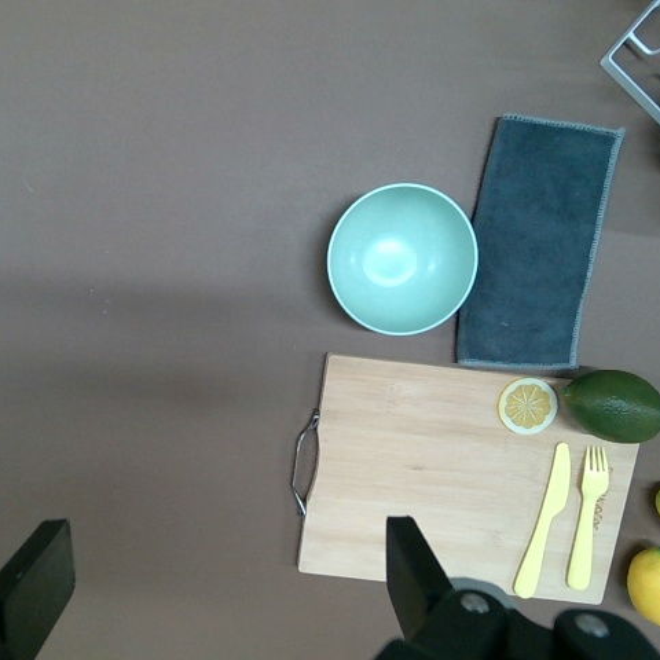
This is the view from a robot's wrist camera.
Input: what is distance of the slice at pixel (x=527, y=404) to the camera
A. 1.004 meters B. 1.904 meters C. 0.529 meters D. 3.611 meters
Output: C. 0.529 meters
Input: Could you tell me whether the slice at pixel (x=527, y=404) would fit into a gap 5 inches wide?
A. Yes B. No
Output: A. Yes
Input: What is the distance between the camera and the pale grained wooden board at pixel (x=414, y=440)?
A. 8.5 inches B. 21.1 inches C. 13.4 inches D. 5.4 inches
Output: B. 21.1 inches
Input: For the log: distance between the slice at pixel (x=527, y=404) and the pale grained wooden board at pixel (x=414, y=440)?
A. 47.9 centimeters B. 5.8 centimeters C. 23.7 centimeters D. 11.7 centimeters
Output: D. 11.7 centimeters
